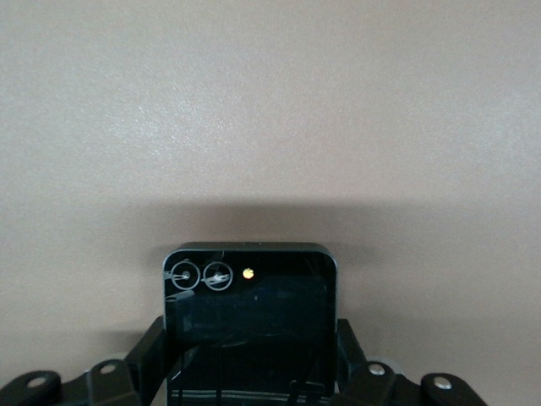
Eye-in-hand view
How far apart, point to point, are the small black phone seen at (249, 312) and the spot at pixel (156, 134)?
A. 3.4 inches
B. 5.7 inches
A.
Can you tell how far the small black phone seen at (249, 312) is from the camera?
A. 5.2 inches
B. 11.0 inches
C. 22.9 inches
A.
Distance from the spot at pixel (226, 150) to the spot at pixel (34, 66)?
A. 1.6 inches
B. 3.4 inches
C. 0.7 inches
B.
Depth reading at the spot at pixel (439, 134)?
A. 6.0 inches
B. 8.5 inches
C. 12.0 inches
D. 16.9 inches
A.
how far is it the spot at pixel (119, 304) to the spot at pixel (439, 134)
A. 6.6 inches
B. 3.6 inches
A.
How distant is the spot at pixel (26, 277) from the spot at pixel (278, 224)?
A. 9.7 inches
B. 6.6 inches
C. 4.5 inches
C.
Compute the depth of the spot at pixel (226, 150) in camera coordinates.
A. 3.0 inches
B. 5.7 inches
B.
